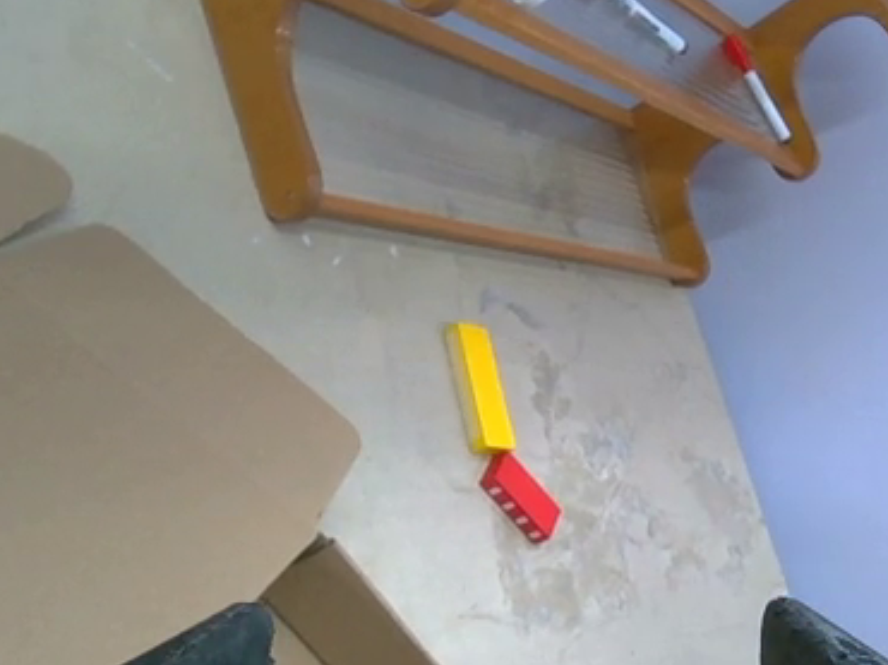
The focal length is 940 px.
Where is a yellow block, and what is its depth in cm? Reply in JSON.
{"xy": [488, 421], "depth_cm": 60.0}
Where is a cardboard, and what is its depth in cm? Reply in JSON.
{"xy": [51, 464], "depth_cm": 35.5}
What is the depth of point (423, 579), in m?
0.527
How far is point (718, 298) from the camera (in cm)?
96.6
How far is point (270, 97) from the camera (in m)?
0.519
